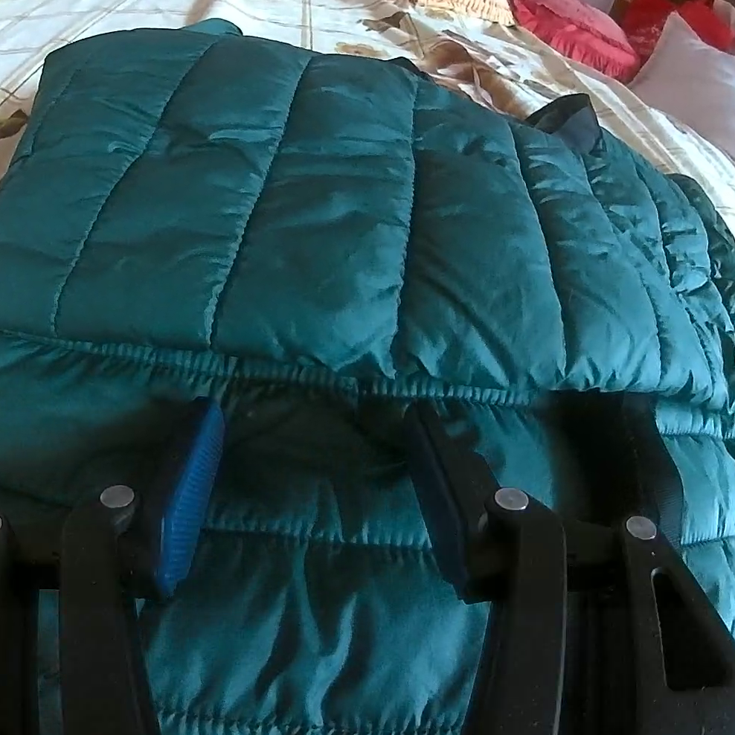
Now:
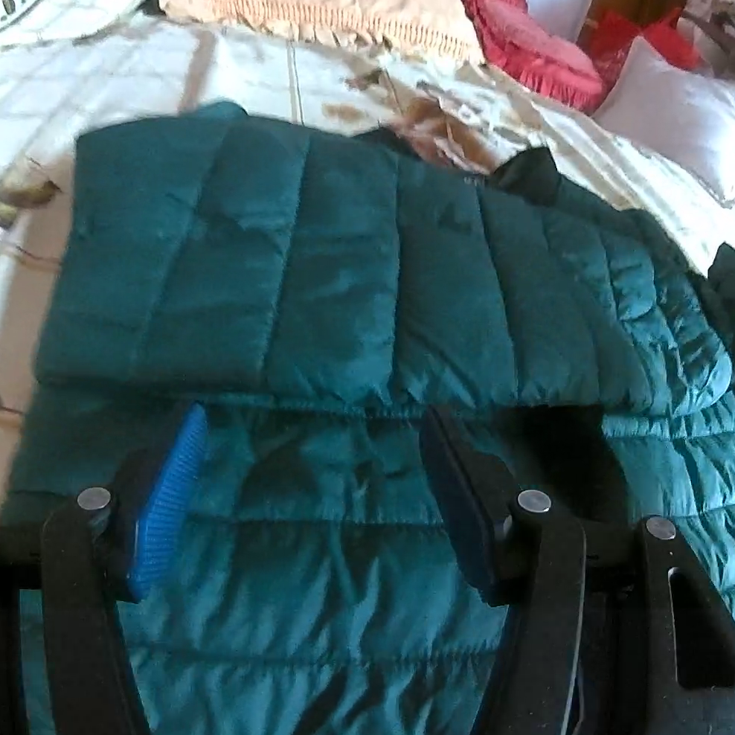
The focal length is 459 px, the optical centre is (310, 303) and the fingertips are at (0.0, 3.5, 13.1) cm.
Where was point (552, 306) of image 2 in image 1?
[605, 264]
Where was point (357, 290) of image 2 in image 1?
[355, 219]
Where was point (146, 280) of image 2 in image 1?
[84, 201]
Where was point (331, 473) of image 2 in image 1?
[301, 470]
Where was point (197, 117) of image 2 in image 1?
[182, 31]
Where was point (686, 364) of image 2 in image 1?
out of view
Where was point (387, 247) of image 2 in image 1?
[399, 171]
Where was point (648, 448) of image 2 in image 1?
[703, 450]
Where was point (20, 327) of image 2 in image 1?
out of view
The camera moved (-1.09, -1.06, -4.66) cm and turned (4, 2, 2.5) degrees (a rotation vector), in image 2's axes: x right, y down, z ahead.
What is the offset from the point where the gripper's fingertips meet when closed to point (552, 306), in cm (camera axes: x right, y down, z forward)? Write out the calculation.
Same point in image 1: (605, 264)
Lens distortion: too large to triangulate
Estimated depth ~ 19.6 cm
Right of the camera ~ 11.4 cm
Down from the camera ~ 0.1 cm
From the fingertips = (right, down, depth) - fingertips = (11.4, 0.1, 19.6) - (0.0, 3.5, 13.1) = (11.4, -3.4, 6.5) cm
Would the fingertips close on that exact spot? no
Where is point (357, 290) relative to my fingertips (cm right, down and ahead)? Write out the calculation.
Same point in image 1: (355, 219)
Lens distortion: small
With the camera's turn undone = (355, 219) rotated by (-4, -2, -2.5) degrees = (336, 250)
Disparity in y = 250 - 290 = -40 px
Pixels from centre = 250 - 303 = -53 px
Depth = (focal length * move down - pixels from centre * move ahead) / disparity = (459 * (-1.06) - (-53) * (-4.66)) / (-40) = (-486.54 - 246.98) / (-40) = -733.52 / (-40) = 18.3 cm
Right of the camera = (x - centre x) * depth / focal length = (357 - 310) * 18.3 / 459 = 1.9 cm
Down from the camera = (y - centre y) * depth / focal length = (290 - 303) * 18.3 / 459 = -0.5 cm
From the fingertips = (right, down, depth) - fingertips = (1.9, -0.5, 18.3) - (0.0, 3.5, 13.1) = (1.9, -4.0, 5.2) cm
Would the fingertips close on that exact spot? no
